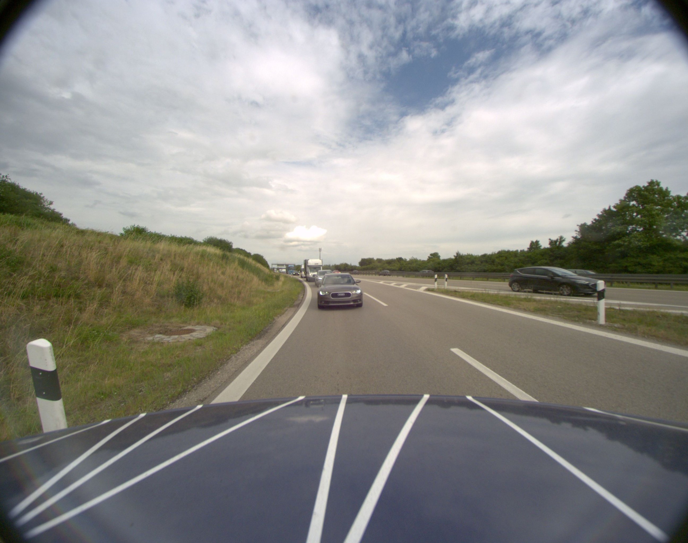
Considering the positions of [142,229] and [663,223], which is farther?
[142,229]

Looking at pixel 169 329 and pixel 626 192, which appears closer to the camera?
pixel 169 329

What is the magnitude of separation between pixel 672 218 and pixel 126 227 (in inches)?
2824

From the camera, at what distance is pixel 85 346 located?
200 inches

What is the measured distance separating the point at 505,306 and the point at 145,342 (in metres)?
11.7

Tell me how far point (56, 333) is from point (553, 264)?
52.0 m

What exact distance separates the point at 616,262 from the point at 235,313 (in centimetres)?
4462

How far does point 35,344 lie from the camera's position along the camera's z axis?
188 inches

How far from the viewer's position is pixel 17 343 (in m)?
4.52

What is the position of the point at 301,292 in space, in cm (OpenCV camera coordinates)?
(-354, 145, 1934)

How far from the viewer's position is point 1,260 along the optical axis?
5936mm

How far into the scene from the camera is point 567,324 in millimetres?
6512

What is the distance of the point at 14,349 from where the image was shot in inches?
173

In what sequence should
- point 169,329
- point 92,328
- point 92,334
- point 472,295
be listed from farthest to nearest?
point 472,295 → point 169,329 → point 92,328 → point 92,334

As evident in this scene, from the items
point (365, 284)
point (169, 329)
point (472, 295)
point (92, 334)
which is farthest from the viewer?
point (365, 284)

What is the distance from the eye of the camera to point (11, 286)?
5653mm

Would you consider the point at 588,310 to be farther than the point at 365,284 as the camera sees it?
No

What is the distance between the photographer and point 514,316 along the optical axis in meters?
7.83

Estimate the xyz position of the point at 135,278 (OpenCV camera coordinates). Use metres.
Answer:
(-8.25, 0.18, 9.49)

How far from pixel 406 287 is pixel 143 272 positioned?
17451mm

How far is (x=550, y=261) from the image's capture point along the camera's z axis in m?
38.6

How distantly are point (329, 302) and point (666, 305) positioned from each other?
13.0m

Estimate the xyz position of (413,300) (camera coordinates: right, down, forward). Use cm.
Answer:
(357, 136, 1257)
